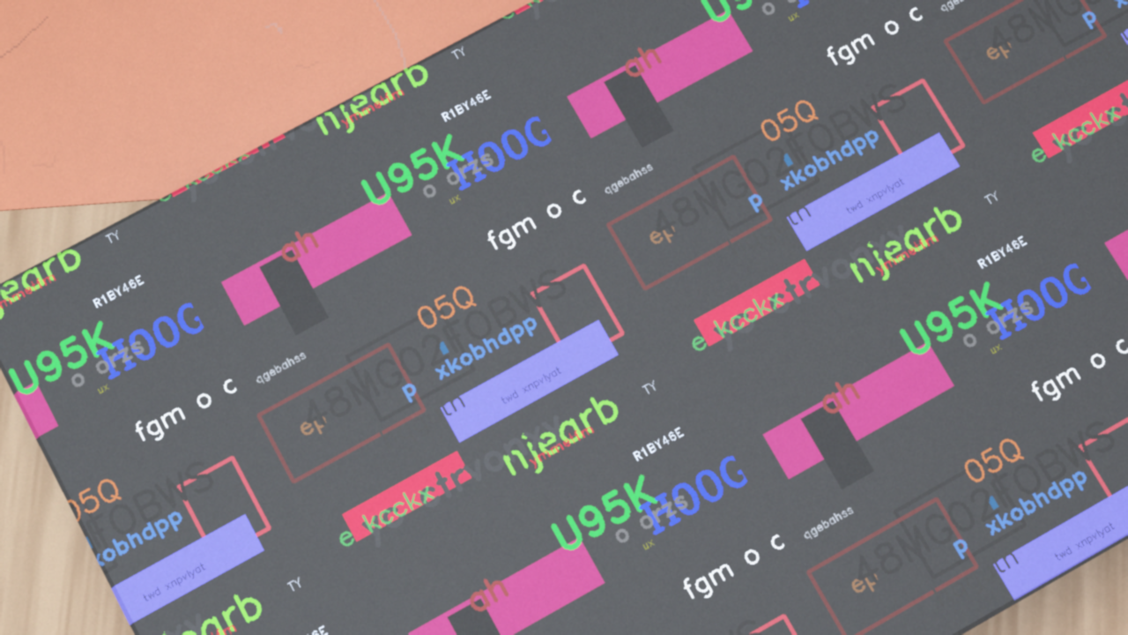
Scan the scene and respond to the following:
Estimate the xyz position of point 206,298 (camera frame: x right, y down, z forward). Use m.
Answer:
(-0.055, -0.003, 0.278)

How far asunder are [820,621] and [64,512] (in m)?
0.138

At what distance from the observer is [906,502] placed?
272 mm

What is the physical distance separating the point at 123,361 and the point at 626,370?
7.6cm

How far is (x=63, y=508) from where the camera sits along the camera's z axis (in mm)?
323

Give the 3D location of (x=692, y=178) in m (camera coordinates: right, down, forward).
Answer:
(0.020, -0.021, 0.281)

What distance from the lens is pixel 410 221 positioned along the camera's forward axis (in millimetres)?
280

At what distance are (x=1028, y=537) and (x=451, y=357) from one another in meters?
0.091

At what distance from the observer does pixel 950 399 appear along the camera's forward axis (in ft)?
0.901

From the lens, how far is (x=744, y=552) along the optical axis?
27.1 centimetres

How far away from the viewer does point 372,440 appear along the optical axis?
0.274m

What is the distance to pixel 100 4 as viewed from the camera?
0.339 meters

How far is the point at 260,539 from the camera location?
10.69 inches

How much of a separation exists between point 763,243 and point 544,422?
43 mm

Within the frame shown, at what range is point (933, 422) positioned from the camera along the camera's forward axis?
0.899 ft

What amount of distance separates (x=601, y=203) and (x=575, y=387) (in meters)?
0.029

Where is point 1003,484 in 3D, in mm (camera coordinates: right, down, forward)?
(66, 25, 272)

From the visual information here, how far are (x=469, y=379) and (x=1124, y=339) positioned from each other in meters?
0.100

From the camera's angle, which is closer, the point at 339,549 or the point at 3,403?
the point at 339,549
